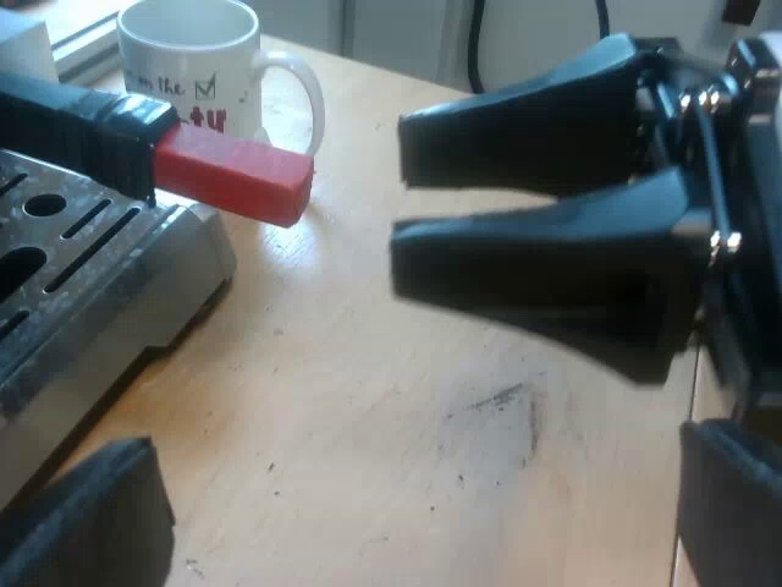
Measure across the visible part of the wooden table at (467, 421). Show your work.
True span ≈ 25.1 cm
Edge pixels: (228, 293), (674, 533)
Apparent span = √((674 − 228)² + (533 − 293)²) = 506 px
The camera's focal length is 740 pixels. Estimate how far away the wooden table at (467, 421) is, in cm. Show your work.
Depth = focal length × true span / apparent span = 740 × 25.1 / 506 = 36.7 cm
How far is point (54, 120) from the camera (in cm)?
22.7
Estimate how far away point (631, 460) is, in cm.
35.3
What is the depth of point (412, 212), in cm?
48.2
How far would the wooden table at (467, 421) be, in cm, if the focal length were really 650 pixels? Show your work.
Depth = focal length × true span / apparent span = 650 × 25.1 / 506 = 32.2 cm
